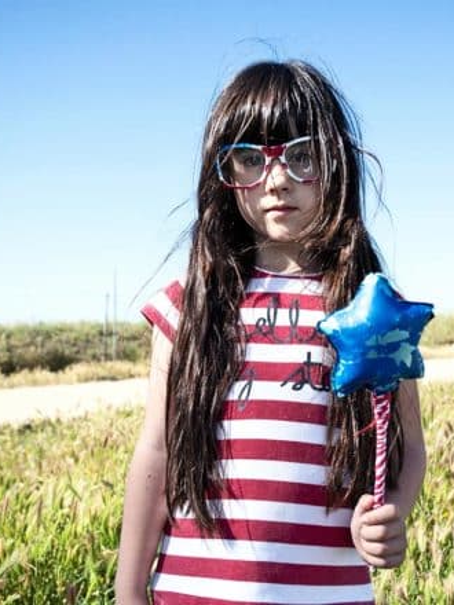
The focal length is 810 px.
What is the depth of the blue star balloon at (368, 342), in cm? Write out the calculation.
Endpoints: (376, 272), (375, 393)
Actual size ≈ 22.9 cm
Size in the image = √((376 - 375)² + (393 - 272)²) = 121 px
Distance from the camera = focal length · actual size / size in the image = 810 · 22.9 / 121 = 153.3 cm
